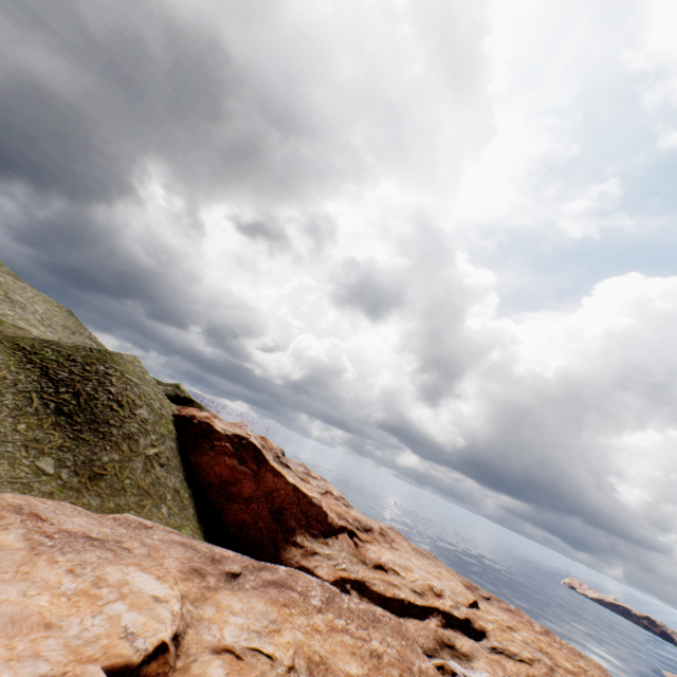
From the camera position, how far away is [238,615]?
814 inches

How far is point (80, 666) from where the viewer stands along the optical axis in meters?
12.6

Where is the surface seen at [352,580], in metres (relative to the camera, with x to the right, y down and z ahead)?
(1.51, 25.48, 35.69)

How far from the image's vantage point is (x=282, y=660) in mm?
18969

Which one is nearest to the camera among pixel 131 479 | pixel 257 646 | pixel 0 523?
pixel 0 523

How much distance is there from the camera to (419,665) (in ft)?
73.8

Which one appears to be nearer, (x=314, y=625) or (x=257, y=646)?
(x=257, y=646)

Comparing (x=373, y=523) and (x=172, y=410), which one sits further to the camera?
(x=373, y=523)

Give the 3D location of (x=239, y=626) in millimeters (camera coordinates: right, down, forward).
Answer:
(-5803, 16911, 19859)

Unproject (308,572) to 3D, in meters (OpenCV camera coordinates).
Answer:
(-3.13, 24.36, 35.19)

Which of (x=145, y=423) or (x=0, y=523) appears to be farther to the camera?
(x=145, y=423)

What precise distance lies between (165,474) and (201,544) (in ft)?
33.0

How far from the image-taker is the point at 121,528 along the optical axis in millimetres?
22297

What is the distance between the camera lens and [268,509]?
3753 cm

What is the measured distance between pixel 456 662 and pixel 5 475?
34.3 m

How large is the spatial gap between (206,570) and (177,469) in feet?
47.5

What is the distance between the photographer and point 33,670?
1181cm

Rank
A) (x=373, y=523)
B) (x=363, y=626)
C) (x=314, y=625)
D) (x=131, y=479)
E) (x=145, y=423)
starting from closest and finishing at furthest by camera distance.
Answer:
(x=314, y=625) → (x=363, y=626) → (x=131, y=479) → (x=145, y=423) → (x=373, y=523)

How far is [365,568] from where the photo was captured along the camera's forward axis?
41.2 metres

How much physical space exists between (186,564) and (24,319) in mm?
46834

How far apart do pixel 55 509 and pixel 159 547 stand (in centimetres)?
653

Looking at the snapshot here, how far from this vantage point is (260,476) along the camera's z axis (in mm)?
39531

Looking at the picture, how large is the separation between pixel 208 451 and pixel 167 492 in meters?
8.08
